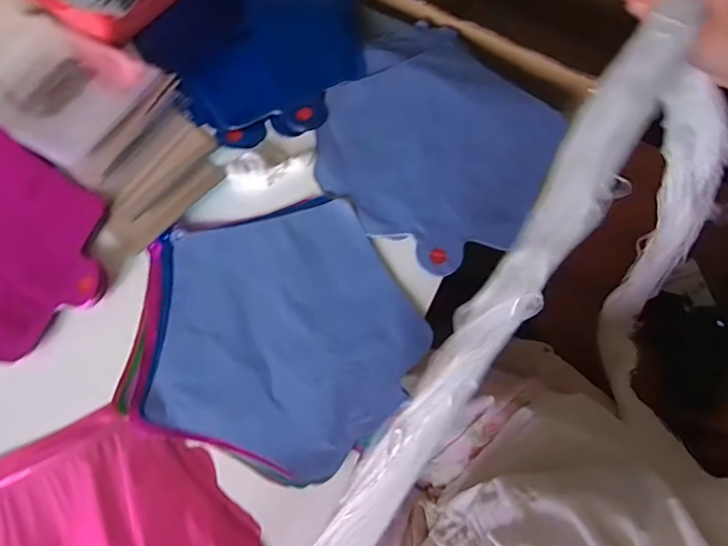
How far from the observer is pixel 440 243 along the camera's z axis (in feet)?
1.458

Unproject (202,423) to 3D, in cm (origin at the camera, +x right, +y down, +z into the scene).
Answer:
(-13.3, 12.5, 40.0)

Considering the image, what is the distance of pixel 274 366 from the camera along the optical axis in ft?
1.361

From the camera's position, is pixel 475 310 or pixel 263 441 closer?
pixel 475 310

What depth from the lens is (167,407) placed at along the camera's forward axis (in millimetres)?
401

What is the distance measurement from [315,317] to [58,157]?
0.960 ft

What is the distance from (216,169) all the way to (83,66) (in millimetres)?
178

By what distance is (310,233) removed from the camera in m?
0.450

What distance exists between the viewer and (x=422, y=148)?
1.597ft

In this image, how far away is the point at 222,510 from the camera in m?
0.382

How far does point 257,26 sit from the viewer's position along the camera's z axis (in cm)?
55.7

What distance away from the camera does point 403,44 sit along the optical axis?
541 mm

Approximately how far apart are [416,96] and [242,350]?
314 millimetres

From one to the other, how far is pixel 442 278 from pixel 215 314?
8.14 inches

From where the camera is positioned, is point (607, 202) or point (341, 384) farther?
point (341, 384)

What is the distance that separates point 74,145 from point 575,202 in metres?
0.452

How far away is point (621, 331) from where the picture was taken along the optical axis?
659 millimetres

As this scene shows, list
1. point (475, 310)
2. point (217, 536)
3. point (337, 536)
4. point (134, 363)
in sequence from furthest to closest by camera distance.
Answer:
point (134, 363)
point (217, 536)
point (475, 310)
point (337, 536)

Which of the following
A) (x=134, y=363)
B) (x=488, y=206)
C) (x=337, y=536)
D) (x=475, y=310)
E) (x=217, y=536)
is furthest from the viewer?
(x=488, y=206)

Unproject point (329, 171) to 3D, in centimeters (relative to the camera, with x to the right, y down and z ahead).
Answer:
(-3.4, -10.0, 47.5)

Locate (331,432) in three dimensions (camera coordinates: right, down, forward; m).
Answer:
(-0.027, 0.132, 0.395)

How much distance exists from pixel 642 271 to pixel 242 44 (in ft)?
1.756

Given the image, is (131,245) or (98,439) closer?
(98,439)
